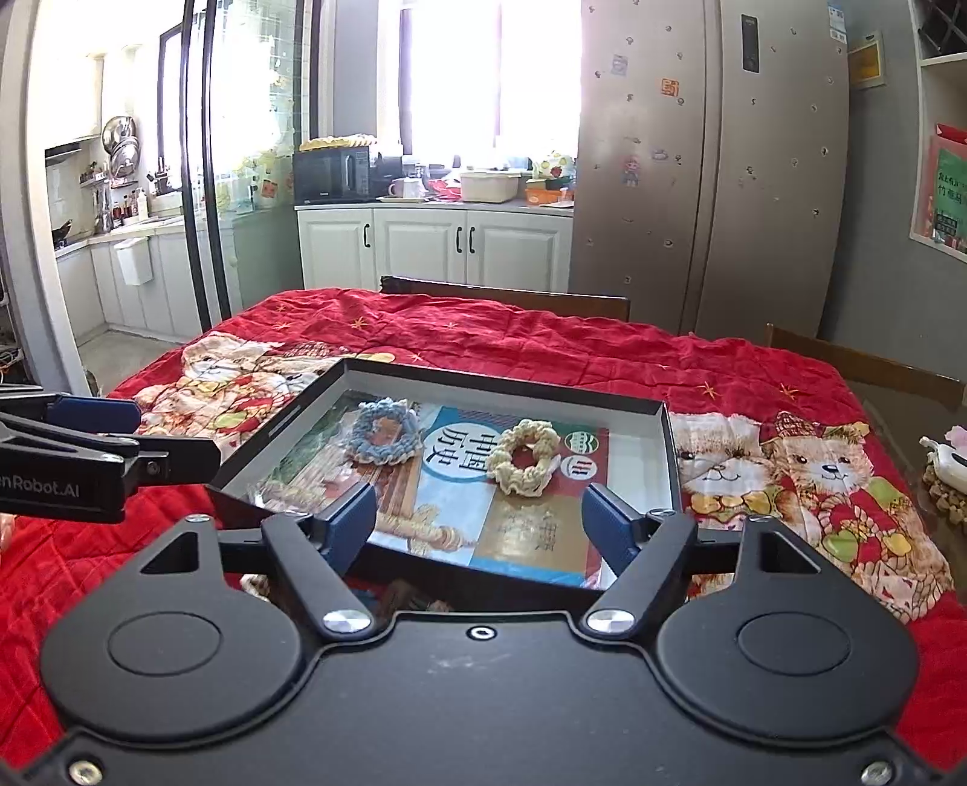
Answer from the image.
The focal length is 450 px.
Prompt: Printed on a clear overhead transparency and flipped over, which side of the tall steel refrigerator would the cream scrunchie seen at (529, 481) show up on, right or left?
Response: Right.

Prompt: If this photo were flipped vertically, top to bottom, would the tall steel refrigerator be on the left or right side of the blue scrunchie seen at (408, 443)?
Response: Right.

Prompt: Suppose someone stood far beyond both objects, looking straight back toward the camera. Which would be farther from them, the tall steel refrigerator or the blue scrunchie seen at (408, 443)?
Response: The blue scrunchie.

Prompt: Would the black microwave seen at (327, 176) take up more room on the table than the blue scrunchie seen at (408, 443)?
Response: Yes.

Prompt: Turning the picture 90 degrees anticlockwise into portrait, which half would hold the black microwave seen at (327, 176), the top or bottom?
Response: Bottom.

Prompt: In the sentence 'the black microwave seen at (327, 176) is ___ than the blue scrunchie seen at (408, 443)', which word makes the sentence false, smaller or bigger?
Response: Smaller.

